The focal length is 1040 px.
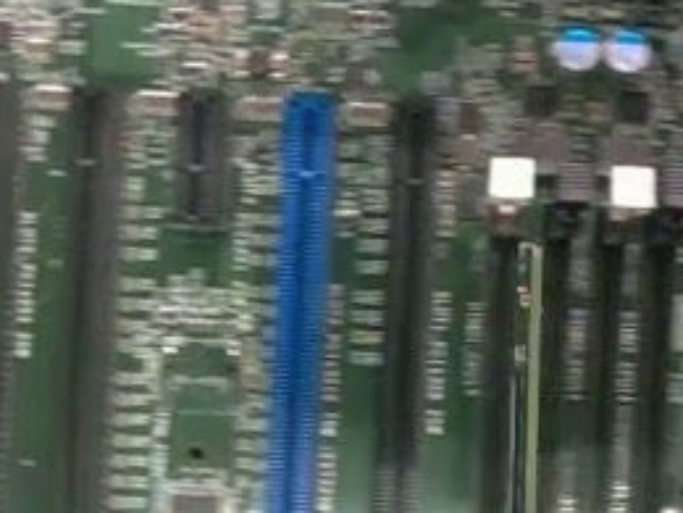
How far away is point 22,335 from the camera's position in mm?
211

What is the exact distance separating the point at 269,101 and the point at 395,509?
0.083 meters

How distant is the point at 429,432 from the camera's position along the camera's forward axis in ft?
0.669

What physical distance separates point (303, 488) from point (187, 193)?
0.196 ft

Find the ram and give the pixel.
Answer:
(531,406)

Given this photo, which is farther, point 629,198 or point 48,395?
point 48,395

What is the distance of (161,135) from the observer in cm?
20.8

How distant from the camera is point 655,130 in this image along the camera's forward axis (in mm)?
198

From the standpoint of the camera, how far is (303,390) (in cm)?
20.1

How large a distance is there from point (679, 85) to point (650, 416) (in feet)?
0.215

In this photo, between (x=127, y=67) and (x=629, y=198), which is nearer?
(x=629, y=198)

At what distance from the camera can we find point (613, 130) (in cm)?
19.9

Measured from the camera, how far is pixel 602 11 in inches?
7.83

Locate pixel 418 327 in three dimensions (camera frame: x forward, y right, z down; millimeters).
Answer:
(202, 15, 14)

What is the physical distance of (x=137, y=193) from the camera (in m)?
0.209

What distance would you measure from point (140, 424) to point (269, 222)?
1.84 inches

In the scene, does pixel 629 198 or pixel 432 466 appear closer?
pixel 629 198

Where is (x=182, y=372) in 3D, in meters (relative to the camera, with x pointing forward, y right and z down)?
(0.209, -0.030, 0.022)
